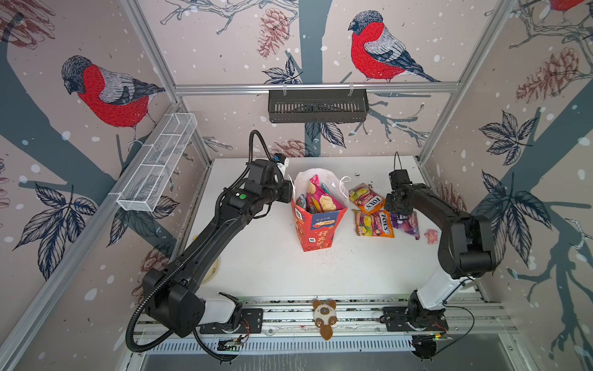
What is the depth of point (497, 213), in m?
0.773
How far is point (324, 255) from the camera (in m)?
0.896
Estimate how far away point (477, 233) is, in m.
0.513
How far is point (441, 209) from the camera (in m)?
0.557
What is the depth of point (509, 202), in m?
0.720
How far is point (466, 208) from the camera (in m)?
0.931
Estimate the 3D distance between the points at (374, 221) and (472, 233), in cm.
44.2
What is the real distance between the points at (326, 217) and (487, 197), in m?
0.594
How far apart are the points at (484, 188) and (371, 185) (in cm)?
44.0
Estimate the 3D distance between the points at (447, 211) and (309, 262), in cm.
53.0
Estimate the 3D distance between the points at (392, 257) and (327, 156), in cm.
61.3
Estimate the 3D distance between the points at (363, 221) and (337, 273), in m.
0.244
